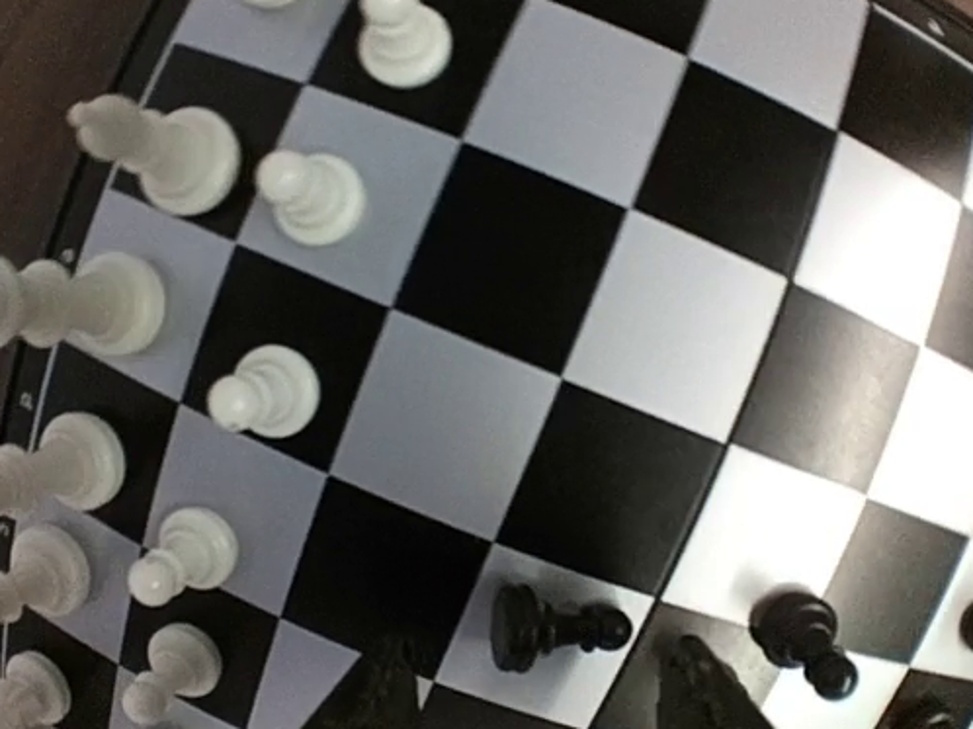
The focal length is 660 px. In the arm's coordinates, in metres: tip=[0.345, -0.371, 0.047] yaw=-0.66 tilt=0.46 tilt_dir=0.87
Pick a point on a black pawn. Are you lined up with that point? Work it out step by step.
Black pawn: at (528, 628)
Going straight down, the gripper lands at: (538, 652)
Error right in the picture ≈ -0.002 m
Error up in the picture ≈ 0.004 m
Picture right, in the arm's axes = (cos(yaw), sin(yaw)) = (cos(-0.66), sin(-0.66)) = (0.790, -0.613)
Picture up, in the arm's axes = (-sin(yaw), cos(yaw)) = (0.613, 0.790)
Move = error right × picture right + error up × picture up = -0.002 × (0.790, -0.613) + 0.004 × (0.613, 0.790) = (0.001, 0.004) m
Target = tip + move = (0.345, -0.371) + (0.001, 0.004) = (0.346, -0.367) m
Distance to move = √(0.001² + 0.004²) = 0.004 m
Lined up (within 0.02 m)? 0.004 < 0.02, so yes
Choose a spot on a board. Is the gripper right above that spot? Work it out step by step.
Board: at (698, 307)
Going straight down, the gripper lands at: (538, 652)
Error right in the picture ≈ 0.028 m
Error up in the picture ≈ 0.057 m
Picture right, in the arm's axes = (cos(yaw), sin(yaw)) = (cos(-0.66), sin(-0.66)) = (0.790, -0.613)
Picture up, in the arm's axes = (-sin(yaw), cos(yaw)) = (0.613, 0.790)
Move = error right × picture right + error up × picture up = 0.028 × (0.790, -0.613) + 0.057 × (0.613, 0.790) = (0.057, 0.028) m
Target = tip + move = (0.345, -0.371) + (0.057, 0.028) = (0.402, -0.343) m
Distance to move = √(0.057² + 0.028²) = 0.064 m
Lined up (within 0.02 m)? 0.064 ≥ 0.02, so no
